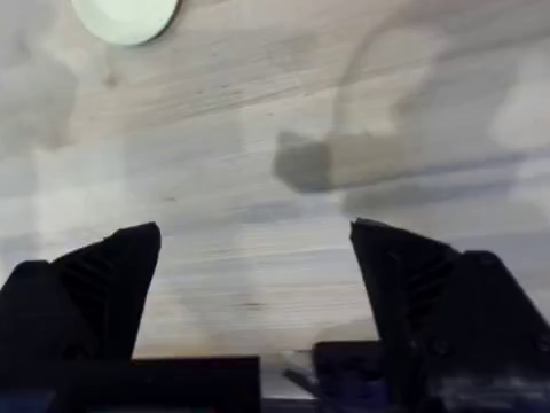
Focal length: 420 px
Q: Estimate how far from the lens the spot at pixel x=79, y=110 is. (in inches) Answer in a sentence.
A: The distance from the camera to the spot at pixel x=79, y=110 is 16.6 in.
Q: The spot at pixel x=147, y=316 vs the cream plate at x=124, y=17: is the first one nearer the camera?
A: no
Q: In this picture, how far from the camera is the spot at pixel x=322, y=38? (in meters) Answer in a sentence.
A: From where the picture was taken, the spot at pixel x=322, y=38 is about 0.349 m away.
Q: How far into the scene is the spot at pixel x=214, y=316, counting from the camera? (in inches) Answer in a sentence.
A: Looking through the camera, the spot at pixel x=214, y=316 is about 17.8 in away.
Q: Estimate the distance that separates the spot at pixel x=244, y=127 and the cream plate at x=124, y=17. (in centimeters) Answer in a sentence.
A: The distance separating the spot at pixel x=244, y=127 and the cream plate at x=124, y=17 is roughly 15.1 cm.
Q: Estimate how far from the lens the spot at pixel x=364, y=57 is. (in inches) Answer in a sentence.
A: In camera coordinates, the spot at pixel x=364, y=57 has a depth of 13.6 in.
